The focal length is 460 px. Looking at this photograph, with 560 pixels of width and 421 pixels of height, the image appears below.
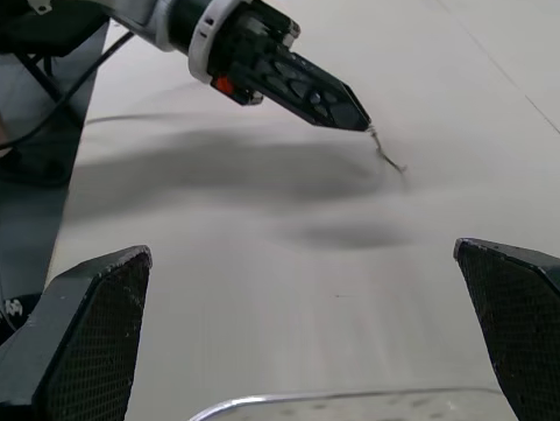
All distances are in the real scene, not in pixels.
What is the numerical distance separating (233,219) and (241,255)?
0.105 feet

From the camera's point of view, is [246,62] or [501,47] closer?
[246,62]

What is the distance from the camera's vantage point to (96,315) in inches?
2.72

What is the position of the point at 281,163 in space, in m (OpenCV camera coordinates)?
(0.000, -0.036, 0.350)

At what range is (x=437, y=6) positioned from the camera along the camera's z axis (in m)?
0.545

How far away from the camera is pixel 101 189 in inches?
13.29

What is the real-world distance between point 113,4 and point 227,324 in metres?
0.213

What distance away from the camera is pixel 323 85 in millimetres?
274

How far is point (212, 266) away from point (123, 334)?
205 mm

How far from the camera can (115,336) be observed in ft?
0.251

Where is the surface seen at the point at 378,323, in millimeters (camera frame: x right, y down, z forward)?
(55, 64, 257)

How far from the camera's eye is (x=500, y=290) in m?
0.087

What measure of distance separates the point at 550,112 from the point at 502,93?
4.3 centimetres

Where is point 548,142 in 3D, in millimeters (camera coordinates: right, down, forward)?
(213, -54, 367)

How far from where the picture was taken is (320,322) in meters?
0.258

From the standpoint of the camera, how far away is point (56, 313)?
0.065m

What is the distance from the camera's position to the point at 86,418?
64 mm

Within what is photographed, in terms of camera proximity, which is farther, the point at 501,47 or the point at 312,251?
the point at 501,47

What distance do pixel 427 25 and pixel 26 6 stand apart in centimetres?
40.4

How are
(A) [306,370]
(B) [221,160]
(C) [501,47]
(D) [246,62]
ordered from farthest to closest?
(C) [501,47] > (B) [221,160] > (D) [246,62] > (A) [306,370]

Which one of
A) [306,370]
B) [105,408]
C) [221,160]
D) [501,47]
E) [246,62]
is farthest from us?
[501,47]

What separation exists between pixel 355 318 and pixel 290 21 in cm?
18.7

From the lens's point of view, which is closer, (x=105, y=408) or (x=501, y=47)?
(x=105, y=408)
